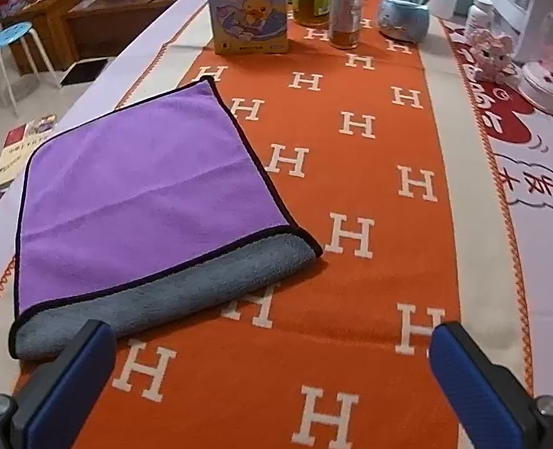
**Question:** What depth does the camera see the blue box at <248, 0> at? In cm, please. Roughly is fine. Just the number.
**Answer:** 52

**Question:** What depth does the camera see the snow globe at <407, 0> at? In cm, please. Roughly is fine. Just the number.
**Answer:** 58

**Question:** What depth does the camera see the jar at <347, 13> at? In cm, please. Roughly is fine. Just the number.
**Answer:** 55

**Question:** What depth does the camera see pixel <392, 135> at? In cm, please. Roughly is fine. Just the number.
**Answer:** 46

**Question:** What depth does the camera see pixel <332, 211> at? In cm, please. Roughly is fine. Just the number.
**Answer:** 39

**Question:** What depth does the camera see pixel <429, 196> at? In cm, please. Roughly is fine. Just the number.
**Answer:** 40

